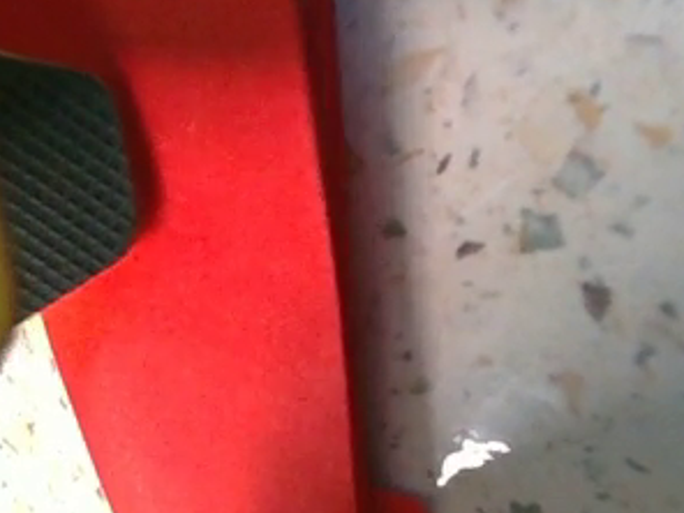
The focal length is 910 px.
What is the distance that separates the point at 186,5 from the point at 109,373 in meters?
0.036

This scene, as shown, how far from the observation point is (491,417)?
0.066 meters

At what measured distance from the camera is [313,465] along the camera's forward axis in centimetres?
7.3

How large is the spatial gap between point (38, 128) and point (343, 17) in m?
0.026

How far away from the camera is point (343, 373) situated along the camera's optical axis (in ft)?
0.229

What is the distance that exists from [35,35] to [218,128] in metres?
0.024

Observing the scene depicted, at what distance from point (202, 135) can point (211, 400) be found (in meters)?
0.023

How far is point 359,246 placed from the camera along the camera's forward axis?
0.232 ft

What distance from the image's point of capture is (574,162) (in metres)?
0.059

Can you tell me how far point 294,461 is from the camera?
2.91 inches

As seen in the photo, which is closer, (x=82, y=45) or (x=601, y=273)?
(x=601, y=273)

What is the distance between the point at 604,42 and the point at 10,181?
0.046 metres

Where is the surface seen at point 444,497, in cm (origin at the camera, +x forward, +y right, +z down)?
(6.9, 0.8, 1.9)

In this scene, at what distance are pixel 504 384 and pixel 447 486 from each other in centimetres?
1.0

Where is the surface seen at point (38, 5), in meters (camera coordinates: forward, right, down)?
(0.082, -0.028, -0.023)

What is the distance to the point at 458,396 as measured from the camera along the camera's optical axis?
6.7cm

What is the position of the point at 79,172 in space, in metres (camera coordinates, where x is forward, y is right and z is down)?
(0.075, -0.022, -0.007)

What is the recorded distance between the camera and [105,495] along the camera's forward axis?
0.330 ft

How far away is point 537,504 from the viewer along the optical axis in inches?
2.53

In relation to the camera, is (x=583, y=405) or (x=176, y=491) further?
(x=176, y=491)
